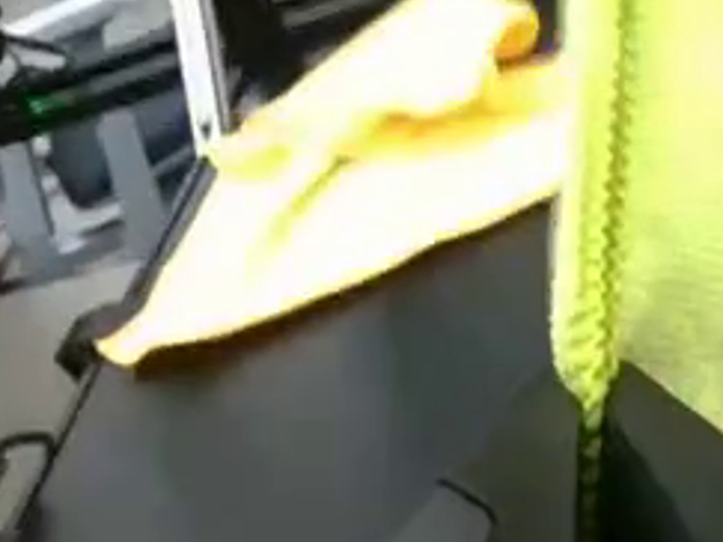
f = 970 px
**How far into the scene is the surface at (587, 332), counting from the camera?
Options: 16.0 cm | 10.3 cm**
10.3 cm

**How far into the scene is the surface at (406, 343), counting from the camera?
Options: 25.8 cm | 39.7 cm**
39.7 cm

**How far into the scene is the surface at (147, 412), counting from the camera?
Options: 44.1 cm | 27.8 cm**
44.1 cm

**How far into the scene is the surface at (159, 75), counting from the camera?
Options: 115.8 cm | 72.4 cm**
72.4 cm

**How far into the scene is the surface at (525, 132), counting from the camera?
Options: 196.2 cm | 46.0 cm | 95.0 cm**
46.0 cm

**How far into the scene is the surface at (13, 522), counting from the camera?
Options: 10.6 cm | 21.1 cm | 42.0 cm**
42.0 cm

